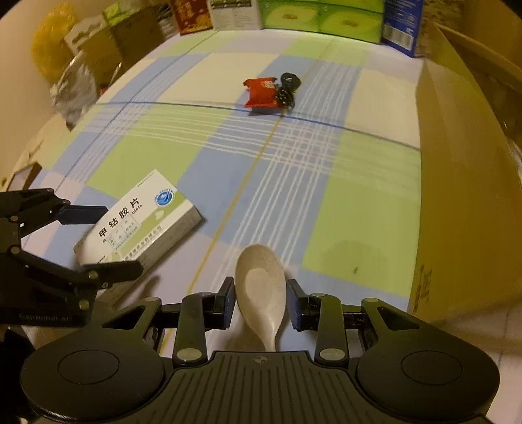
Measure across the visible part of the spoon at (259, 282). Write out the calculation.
True size ≈ 5.8 cm
Edges: (258, 244), (262, 343)
Apparent size = sqrt((262 - 258)^2 + (343 - 244)^2) = 99 px
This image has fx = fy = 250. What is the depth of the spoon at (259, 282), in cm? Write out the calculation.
Depth = focal length * true size / apparent size = 250 * 5.8 / 99 = 14.6 cm
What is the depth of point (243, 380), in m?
0.049
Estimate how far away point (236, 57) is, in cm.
35.1
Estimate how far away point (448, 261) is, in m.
0.108
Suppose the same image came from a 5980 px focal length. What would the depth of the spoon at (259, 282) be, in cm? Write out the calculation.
Depth = focal length * true size / apparent size = 5980 * 5.8 / 99 = 350.3 cm
